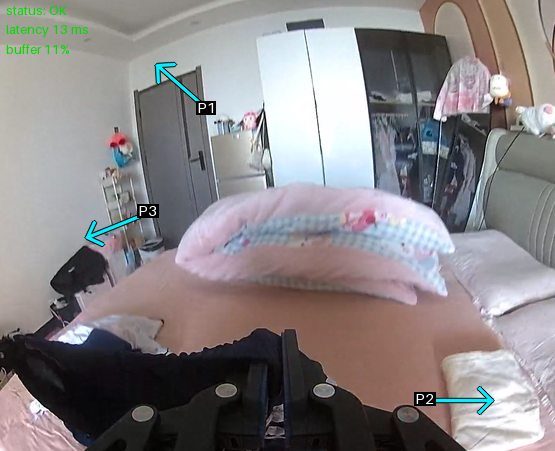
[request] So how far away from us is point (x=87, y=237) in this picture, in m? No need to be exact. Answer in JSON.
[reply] {"estimate_m": 2.0}
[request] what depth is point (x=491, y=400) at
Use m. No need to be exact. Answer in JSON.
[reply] {"estimate_m": 0.3}
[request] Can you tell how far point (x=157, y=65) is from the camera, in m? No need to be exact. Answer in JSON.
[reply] {"estimate_m": 2.5}
